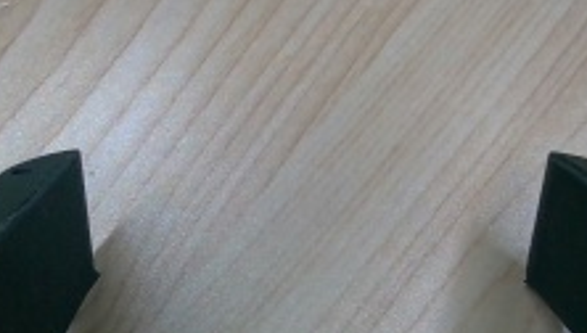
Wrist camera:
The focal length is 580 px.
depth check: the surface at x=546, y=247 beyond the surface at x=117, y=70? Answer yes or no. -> no
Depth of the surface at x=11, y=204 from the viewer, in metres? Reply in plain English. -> It's about 0.071 m away.
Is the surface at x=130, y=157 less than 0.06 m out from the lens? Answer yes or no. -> no
